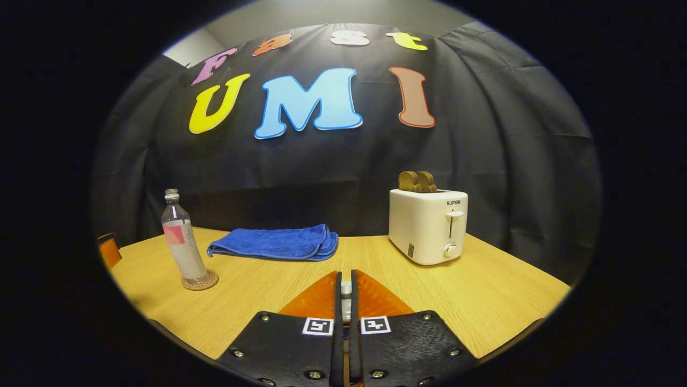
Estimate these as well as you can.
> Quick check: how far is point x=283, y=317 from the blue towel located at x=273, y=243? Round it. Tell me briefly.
Around 37 cm.
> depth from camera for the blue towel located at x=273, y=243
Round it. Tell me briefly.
Approximately 40 cm.
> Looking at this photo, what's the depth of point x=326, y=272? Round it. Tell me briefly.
31 cm from the camera.
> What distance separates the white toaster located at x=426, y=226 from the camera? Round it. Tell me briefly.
Depth: 28 cm.
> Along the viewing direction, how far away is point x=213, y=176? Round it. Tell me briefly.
That's 48 cm.
